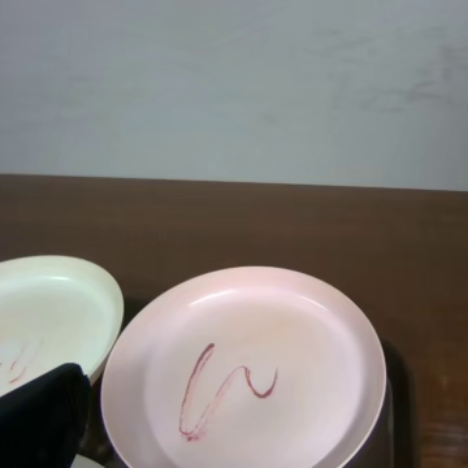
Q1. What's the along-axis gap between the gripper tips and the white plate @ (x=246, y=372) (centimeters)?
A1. 15.9 centimeters in the pointing direction.

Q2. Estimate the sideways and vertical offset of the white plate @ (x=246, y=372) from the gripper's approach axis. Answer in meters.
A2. Move 0.030 meters left and 0.143 meters down.

